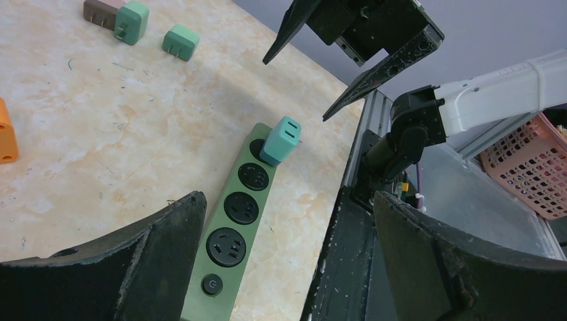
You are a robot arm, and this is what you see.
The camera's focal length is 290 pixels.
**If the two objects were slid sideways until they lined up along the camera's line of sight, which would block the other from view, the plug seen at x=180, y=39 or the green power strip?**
The green power strip.

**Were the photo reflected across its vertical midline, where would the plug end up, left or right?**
Right.

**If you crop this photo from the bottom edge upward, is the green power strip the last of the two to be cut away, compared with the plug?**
No.

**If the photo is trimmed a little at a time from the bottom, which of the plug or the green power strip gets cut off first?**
The green power strip.

